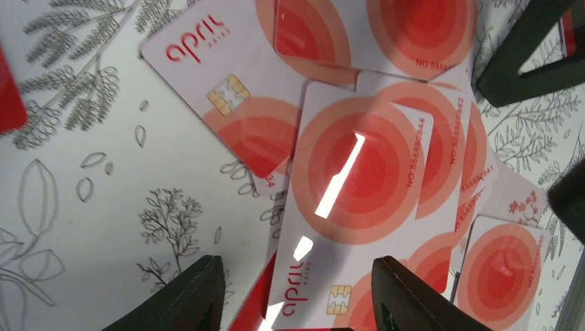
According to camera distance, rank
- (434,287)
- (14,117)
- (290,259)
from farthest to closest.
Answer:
(434,287)
(290,259)
(14,117)

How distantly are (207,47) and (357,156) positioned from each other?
6.2 centimetres

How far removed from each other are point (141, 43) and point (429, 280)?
0.14 m

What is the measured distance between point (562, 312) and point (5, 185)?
0.814 feet

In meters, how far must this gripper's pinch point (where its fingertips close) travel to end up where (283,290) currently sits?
0.01

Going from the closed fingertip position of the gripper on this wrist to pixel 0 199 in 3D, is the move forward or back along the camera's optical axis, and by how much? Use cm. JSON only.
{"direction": "back", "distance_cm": 1.7}

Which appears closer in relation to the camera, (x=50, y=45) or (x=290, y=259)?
(x=50, y=45)

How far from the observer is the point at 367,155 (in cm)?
11.0

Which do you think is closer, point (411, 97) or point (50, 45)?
point (50, 45)

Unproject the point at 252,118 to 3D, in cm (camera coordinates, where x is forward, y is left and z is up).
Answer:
(9.7, 1.3, 1.5)

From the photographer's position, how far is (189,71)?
90 mm

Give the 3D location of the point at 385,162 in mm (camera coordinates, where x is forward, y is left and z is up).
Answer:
(112, -34, 1)

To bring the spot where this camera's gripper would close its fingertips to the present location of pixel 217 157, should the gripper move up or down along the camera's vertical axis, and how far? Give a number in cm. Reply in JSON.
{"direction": "up", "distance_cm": 3.7}

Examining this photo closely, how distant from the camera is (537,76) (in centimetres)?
11.5

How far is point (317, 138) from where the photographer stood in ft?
0.34

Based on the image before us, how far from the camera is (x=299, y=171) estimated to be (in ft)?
0.34

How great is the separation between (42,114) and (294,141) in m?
0.07

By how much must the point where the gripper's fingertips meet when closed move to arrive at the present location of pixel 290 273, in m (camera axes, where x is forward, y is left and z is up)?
(0.010, 0.003, -0.004)

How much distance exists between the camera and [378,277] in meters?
0.09

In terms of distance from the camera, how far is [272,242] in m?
0.10

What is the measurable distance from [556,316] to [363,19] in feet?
0.61

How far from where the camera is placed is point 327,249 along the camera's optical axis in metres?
0.11

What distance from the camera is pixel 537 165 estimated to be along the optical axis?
14.6 cm

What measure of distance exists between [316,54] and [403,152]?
4.9 centimetres

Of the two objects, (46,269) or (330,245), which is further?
(330,245)

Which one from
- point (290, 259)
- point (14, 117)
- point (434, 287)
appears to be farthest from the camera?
point (434, 287)

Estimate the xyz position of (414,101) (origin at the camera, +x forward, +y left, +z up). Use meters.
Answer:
(0.115, -0.047, 0.025)
